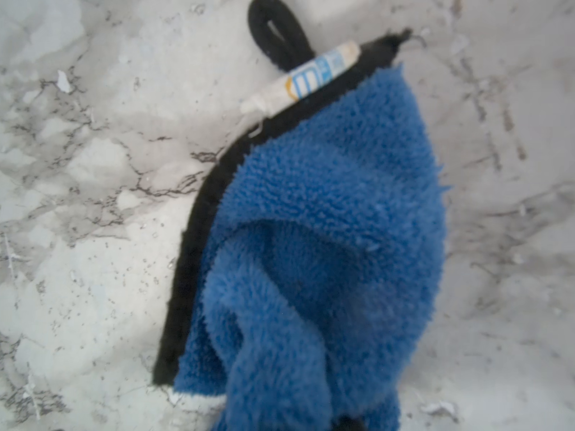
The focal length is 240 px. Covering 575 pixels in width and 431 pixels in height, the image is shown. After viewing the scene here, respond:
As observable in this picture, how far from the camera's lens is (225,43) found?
104 mm

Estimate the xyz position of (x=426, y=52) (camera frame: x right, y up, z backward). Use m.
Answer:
(0.048, 0.052, -0.082)

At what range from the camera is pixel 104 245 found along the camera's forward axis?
0.441 ft

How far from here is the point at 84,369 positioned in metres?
0.147

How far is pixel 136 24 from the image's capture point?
117mm

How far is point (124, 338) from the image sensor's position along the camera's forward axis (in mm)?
135

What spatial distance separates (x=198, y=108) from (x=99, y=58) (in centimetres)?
6.7

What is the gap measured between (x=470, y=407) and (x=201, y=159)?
0.141 meters

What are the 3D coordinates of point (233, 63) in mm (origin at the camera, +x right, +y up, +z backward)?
(-23, 61, -103)

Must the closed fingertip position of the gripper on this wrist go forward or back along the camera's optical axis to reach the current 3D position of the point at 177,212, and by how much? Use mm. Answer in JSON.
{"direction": "forward", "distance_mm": 23}

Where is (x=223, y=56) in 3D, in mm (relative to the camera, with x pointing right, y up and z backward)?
(-28, 64, -105)

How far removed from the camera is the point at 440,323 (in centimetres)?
8.7

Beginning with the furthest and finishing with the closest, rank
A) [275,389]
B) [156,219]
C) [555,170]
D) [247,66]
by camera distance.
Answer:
1. [156,219]
2. [247,66]
3. [555,170]
4. [275,389]

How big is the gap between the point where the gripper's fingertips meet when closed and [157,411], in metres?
0.095

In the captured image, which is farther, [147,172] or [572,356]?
[147,172]

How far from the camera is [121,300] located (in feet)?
0.439

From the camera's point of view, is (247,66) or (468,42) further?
(247,66)

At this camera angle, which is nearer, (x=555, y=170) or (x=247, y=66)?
(x=555, y=170)

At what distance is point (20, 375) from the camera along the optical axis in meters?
0.168

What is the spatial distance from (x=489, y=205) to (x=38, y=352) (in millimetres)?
259

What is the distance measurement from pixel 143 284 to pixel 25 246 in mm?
96

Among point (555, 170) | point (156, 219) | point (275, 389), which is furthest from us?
point (156, 219)

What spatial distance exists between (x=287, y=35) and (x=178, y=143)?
65 millimetres

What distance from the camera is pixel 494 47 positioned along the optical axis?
7.6 centimetres

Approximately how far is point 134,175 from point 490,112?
153 millimetres

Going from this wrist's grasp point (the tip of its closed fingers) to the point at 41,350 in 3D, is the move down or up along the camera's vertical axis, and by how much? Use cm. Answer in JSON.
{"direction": "down", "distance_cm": 3.2}

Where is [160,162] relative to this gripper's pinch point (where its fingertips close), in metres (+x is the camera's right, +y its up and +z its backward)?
(-0.064, 0.074, -0.023)
